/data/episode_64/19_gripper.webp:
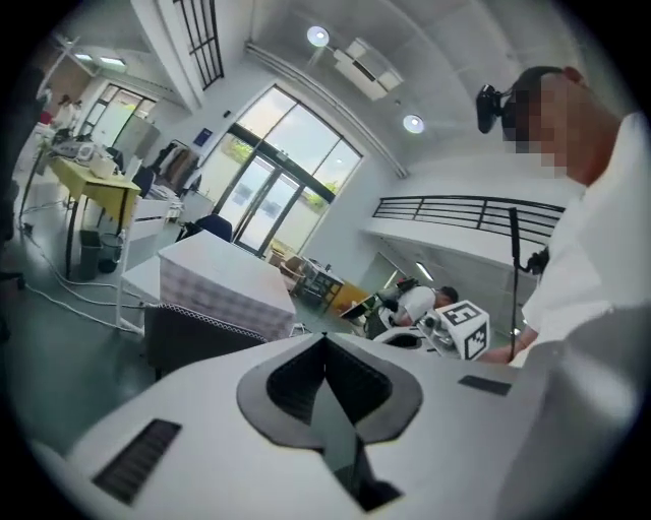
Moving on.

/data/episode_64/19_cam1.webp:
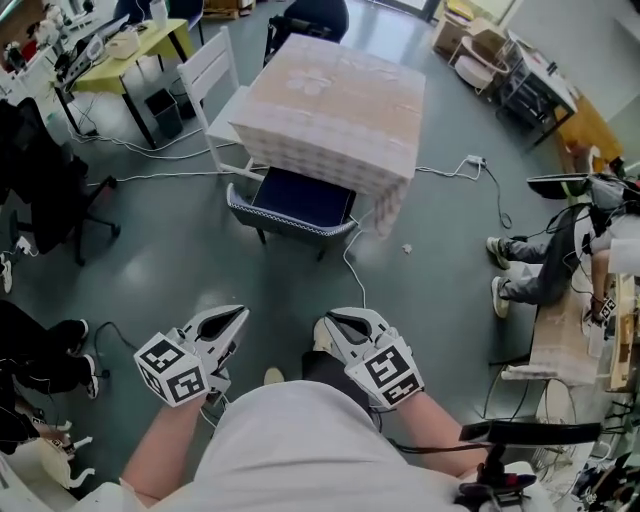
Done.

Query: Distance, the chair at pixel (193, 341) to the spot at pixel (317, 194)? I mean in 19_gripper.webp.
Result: 4.47 meters.
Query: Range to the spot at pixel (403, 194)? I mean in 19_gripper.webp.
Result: 4.09 meters.
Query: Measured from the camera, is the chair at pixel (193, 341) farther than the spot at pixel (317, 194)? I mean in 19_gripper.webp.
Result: No.
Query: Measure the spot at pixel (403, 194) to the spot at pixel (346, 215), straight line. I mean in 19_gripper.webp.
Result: 1.85 meters.
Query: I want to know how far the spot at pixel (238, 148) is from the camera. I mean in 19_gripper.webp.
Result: 3.14 meters.
